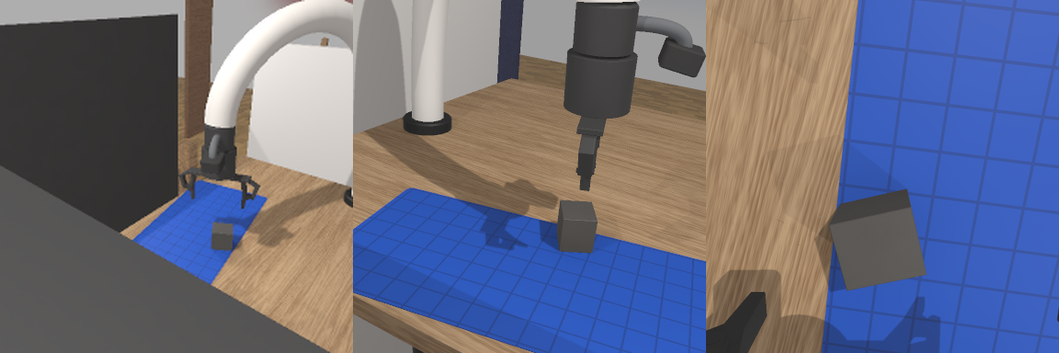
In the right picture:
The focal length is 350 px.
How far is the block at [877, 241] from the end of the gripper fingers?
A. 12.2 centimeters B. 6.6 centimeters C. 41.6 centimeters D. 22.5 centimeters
B.
